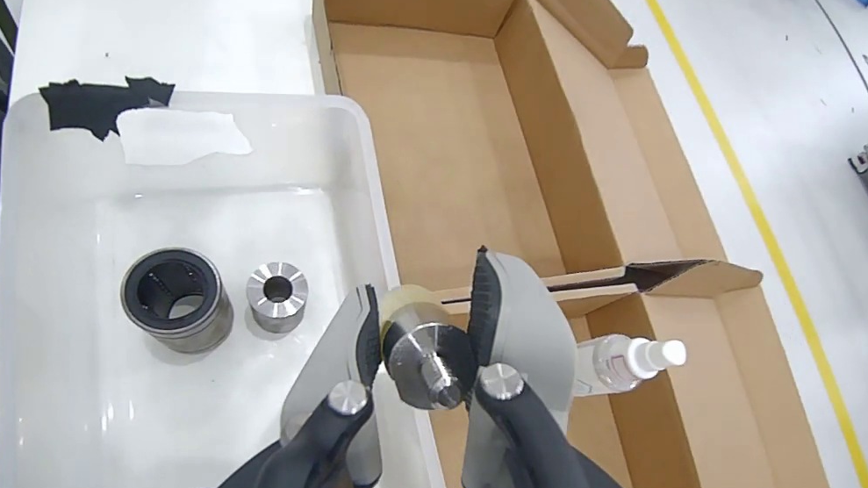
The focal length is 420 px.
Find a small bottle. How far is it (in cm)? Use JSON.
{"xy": [626, 359], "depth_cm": 26.6}
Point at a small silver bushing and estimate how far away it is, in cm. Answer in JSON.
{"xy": [276, 296], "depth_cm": 28.6}
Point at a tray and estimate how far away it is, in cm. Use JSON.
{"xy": [113, 412], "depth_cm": 26.6}
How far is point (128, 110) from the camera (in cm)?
23.9
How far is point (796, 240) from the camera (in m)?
1.698
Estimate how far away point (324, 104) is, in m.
0.274
